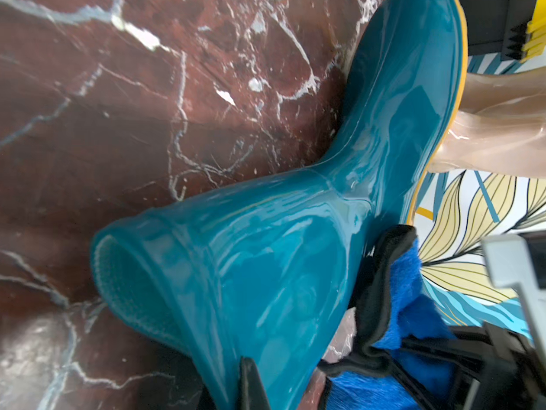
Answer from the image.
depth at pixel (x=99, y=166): 10 cm
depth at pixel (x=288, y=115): 21 cm
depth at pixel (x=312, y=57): 23 cm
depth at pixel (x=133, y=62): 11 cm
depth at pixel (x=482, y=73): 69 cm
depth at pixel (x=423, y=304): 25 cm
